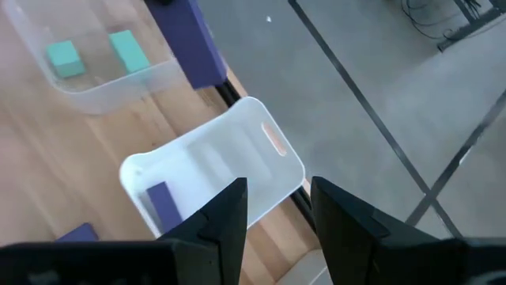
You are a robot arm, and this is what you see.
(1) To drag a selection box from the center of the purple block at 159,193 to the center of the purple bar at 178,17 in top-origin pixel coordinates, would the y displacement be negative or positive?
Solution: Negative
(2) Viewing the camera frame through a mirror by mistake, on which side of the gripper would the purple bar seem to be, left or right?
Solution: Right
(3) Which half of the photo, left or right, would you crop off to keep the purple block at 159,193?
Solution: Right
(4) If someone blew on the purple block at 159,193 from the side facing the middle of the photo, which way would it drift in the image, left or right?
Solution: Left
